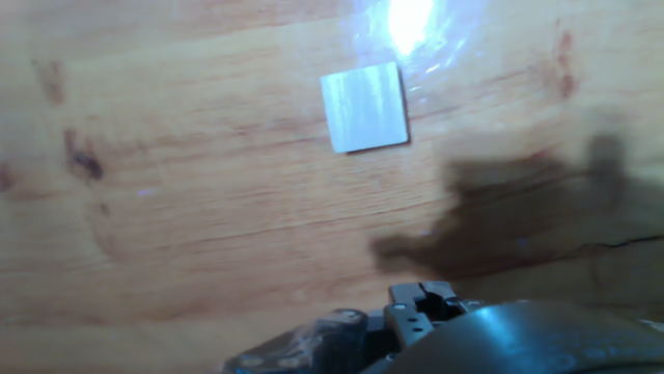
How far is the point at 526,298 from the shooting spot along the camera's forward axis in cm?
42.4

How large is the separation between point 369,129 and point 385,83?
36 millimetres

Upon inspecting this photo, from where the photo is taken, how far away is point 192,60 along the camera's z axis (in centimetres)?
43.0

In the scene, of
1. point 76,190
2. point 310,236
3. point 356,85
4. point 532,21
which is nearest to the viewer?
point 356,85

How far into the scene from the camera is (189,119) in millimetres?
442

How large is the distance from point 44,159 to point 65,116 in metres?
0.052

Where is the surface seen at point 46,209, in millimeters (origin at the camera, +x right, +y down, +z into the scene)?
(-302, 20, 486)

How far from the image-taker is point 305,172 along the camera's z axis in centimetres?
43.4

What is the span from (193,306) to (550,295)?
34.3 centimetres

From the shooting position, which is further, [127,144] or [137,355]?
[137,355]

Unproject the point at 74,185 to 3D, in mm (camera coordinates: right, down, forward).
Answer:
(-267, -5, 476)

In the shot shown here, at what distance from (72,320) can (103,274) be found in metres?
0.068

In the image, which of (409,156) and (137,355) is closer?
(409,156)

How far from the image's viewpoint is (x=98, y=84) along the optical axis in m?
0.451

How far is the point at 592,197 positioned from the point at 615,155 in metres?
0.039

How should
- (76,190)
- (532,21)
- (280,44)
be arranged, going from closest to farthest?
(532,21)
(280,44)
(76,190)

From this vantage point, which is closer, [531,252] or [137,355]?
[531,252]

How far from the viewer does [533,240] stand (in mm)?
413

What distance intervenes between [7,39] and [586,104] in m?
0.536

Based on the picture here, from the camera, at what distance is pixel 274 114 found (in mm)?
427

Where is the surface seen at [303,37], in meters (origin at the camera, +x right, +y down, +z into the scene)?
(-0.031, -0.132, 0.408)

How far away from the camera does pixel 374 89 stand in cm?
35.0

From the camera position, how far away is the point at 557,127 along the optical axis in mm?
389
